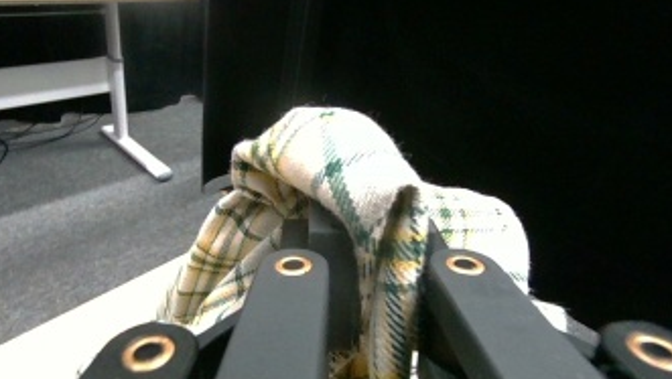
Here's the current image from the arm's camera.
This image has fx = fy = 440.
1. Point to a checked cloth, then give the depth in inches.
(x=356, y=181), 3.4 inches
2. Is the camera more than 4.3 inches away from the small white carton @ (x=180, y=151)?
Small white carton not visible.
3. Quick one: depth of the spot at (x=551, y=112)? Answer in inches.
43.0
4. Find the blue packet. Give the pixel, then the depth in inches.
No blue packet in view.
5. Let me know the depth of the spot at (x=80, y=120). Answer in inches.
76.7
